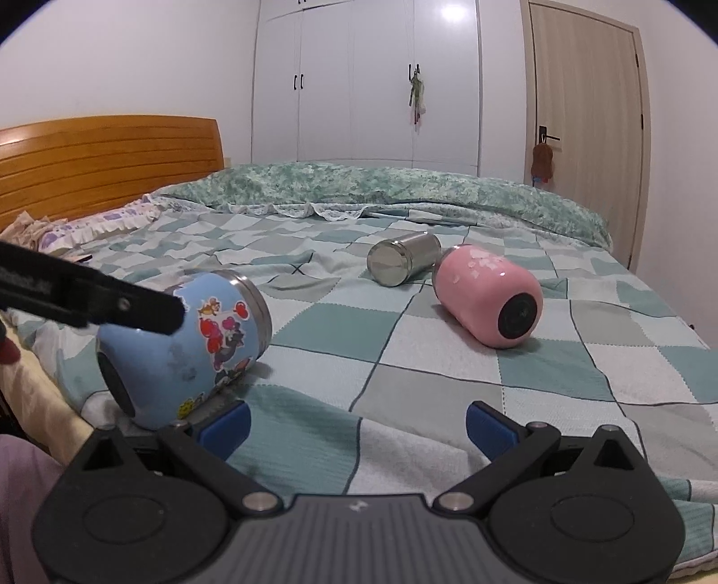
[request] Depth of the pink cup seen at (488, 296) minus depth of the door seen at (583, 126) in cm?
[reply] -120.8 cm.
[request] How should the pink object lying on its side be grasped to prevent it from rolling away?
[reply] Gently and evenly, around its sides
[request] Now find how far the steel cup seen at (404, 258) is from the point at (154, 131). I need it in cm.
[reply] 181.1 cm.
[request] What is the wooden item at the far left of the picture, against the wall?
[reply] A bed headboard
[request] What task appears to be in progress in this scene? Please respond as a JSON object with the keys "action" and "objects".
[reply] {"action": "handling with a gripper", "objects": "cups lying on a bed"}
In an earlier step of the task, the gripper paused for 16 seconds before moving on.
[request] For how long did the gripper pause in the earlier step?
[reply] 16 seconds
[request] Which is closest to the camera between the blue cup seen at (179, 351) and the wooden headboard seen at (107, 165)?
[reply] The blue cup.
